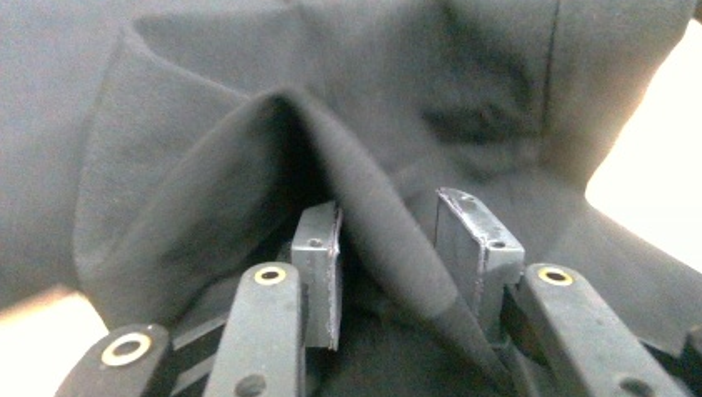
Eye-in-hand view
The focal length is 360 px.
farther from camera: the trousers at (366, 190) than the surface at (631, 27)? no
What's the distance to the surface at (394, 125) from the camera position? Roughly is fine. It's about 7 inches away.
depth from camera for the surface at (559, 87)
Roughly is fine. 6 inches.
